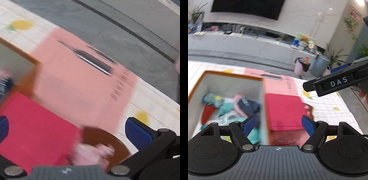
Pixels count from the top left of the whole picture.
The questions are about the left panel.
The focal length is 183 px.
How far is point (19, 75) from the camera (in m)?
0.368
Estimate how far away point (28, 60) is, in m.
0.323
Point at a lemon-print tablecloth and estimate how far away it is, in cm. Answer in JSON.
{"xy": [155, 96], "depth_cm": 48.4}
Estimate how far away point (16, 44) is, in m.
0.471
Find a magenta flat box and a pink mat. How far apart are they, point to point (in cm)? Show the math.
Magenta flat box: pixel (34, 127), depth ≈ 24.6 cm
Pink mat: pixel (85, 81), depth ≈ 45.4 cm
Gap across the image ≈ 10.8 cm
Depth gap = 45.4 - 24.6 = 20.8 cm
Total distance = √(gap across the image² + depth gap²) = √(10.8² + 20.8²) = 23.4 cm
